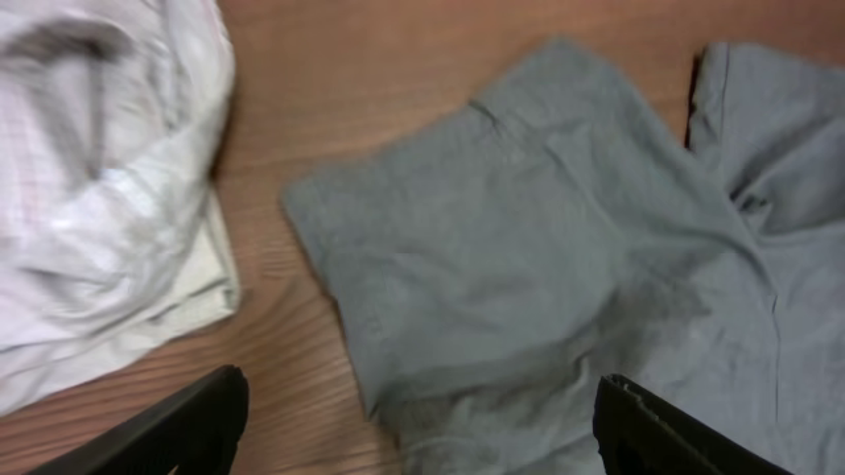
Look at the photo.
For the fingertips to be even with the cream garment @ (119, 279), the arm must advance 12.2 cm.
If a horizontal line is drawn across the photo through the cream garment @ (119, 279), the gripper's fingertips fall below it.
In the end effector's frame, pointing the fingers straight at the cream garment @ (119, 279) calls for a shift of 16.1 cm left and 4.6 cm down.
